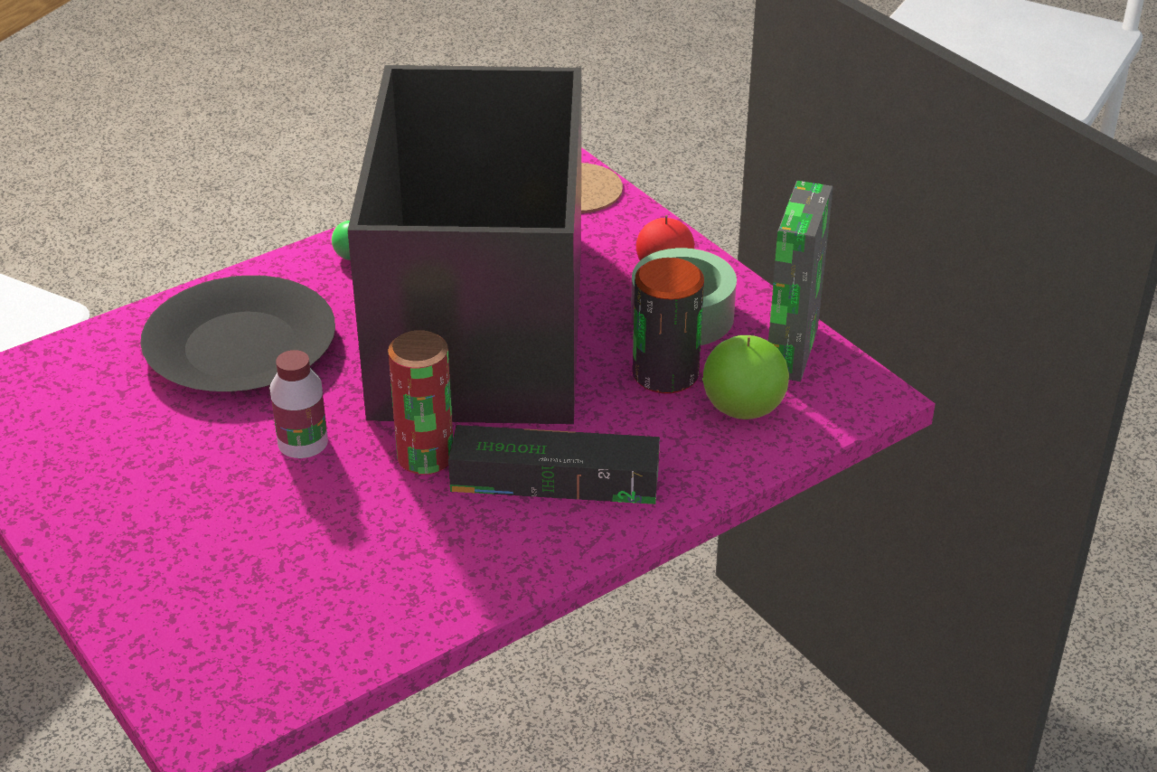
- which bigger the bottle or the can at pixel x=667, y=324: the can
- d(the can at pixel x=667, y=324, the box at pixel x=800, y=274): 0.13m
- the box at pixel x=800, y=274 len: 0.18m
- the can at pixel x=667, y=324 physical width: 0.06m
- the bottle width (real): 0.05m
